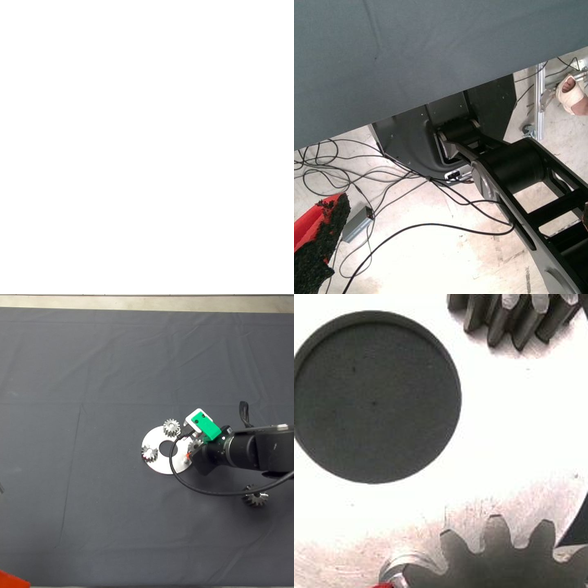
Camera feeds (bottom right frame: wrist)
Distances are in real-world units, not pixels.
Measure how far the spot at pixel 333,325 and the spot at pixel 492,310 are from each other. approx. 47 millimeters
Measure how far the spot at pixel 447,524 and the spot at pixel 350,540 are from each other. approx. 27 millimeters
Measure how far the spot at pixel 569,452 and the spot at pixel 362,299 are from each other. approx. 75 millimeters
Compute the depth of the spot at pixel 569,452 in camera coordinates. approx. 138 millimeters
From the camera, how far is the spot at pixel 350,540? approx. 133 millimeters
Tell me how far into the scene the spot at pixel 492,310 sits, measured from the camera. approx. 129 millimeters
